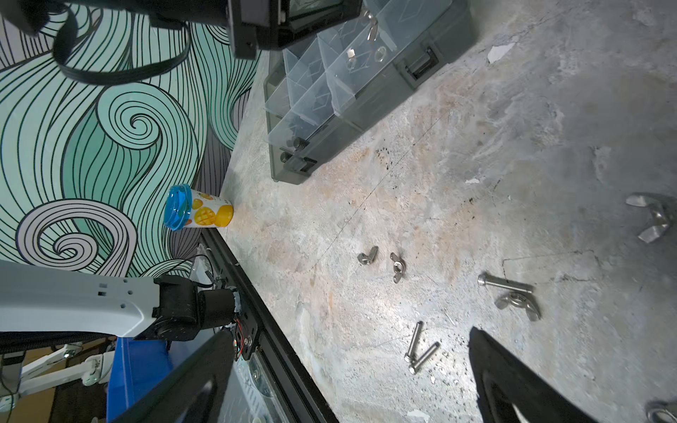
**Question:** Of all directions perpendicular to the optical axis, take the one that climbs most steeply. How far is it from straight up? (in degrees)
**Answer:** 45

